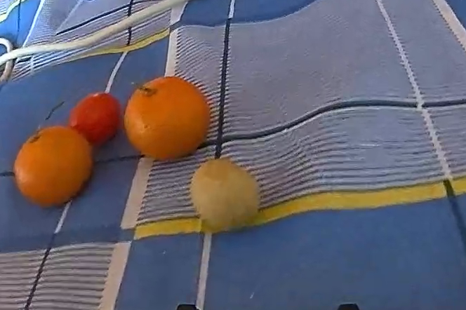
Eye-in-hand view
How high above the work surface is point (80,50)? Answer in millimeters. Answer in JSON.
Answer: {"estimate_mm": 16}
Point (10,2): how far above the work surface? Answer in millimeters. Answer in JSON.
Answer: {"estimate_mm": 41}
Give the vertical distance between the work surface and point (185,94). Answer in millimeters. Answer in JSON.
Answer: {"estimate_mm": 25}
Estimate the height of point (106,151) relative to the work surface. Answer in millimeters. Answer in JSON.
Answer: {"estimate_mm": 0}
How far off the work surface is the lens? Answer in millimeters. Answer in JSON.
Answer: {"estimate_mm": 123}
